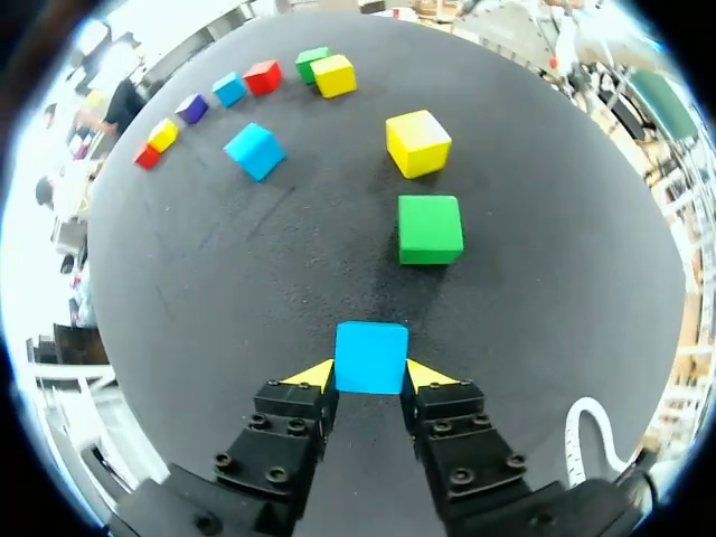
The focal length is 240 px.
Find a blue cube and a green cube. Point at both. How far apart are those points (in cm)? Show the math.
Blue cube: pixel (371, 349), depth ≈ 9.8 cm
Green cube: pixel (429, 218), depth ≈ 11.3 cm
Offset in the image plane ≈ 6.7 cm
Depth offset = 11.3 − 9.8 = 1.5 cm
Total distance = √(offset in the image plane² + depth offset²) = √(6.7² + 1.5²) = 6.9 cm
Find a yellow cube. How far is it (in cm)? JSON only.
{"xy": [418, 142], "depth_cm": 12.2}
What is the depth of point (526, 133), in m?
0.150
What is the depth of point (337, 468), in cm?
11.8
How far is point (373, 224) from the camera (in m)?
0.146
